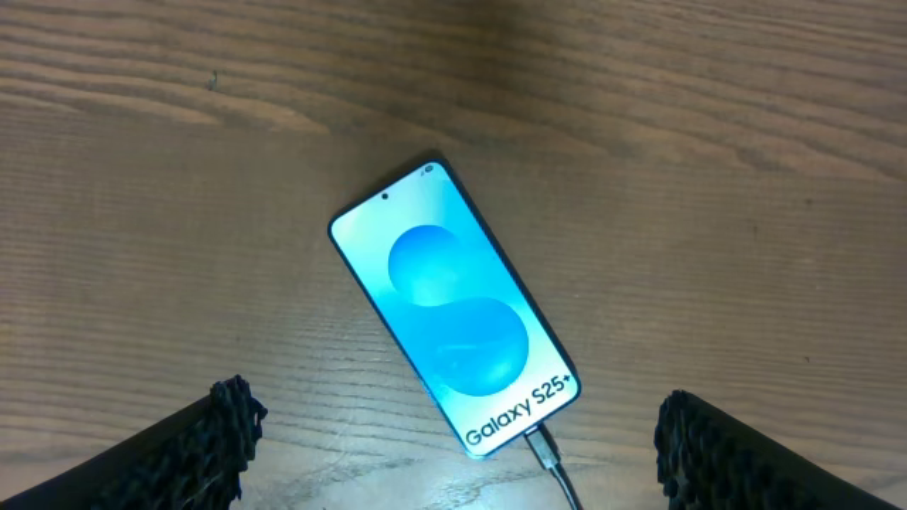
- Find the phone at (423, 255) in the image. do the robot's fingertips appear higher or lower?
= lower
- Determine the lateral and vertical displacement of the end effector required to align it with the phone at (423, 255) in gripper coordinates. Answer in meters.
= 0.018 left and 0.038 down
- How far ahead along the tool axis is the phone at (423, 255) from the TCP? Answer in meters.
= 0.154
